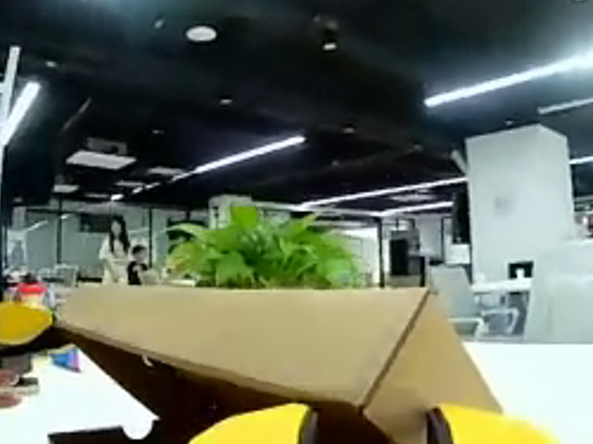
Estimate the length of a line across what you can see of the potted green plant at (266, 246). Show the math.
True span ≈ 32.1 cm
Edge pixels: (176, 246), (345, 246)
Span in pixels = 345 - 176 = 169 px
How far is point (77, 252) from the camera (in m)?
5.25
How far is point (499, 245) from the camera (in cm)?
511.7
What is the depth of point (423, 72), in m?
4.17
